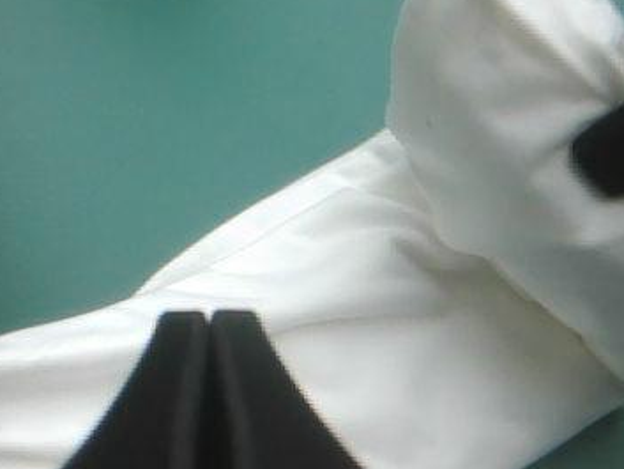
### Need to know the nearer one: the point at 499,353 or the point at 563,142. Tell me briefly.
The point at 563,142, it seems.

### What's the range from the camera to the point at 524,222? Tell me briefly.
The point at 524,222 sits about 303 mm away.

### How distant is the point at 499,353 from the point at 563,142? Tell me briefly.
Roughly 180 mm.

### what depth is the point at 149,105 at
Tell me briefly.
About 480 mm from the camera.

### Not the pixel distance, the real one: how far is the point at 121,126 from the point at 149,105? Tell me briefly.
It comes to 21 mm.

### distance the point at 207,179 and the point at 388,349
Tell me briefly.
roughly 127 mm

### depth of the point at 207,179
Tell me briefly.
Around 466 mm.

